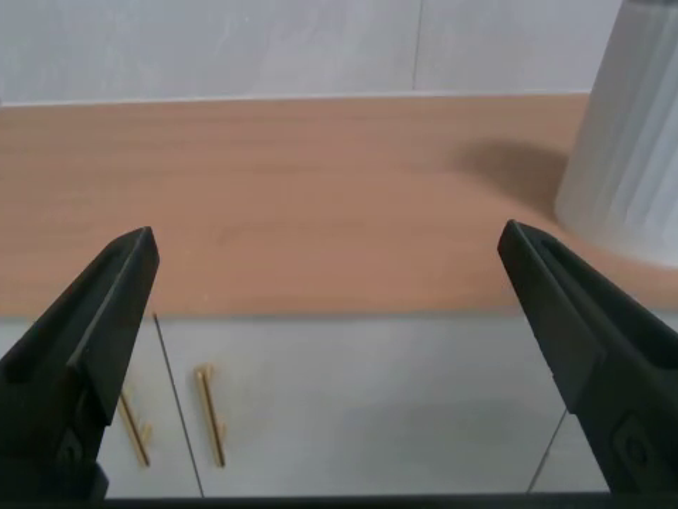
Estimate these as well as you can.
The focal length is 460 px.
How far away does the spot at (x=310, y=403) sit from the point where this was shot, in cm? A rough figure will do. The camera is 42 cm from the spot at (x=310, y=403).
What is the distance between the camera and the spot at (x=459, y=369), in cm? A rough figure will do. That's 40 cm.
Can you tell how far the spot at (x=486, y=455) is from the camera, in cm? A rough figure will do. Somewhere near 49 cm.
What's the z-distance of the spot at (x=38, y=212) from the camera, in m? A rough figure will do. It's about 0.43 m away.
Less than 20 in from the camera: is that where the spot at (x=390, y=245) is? Yes
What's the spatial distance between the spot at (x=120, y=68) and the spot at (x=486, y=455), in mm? It comes to 799 mm.
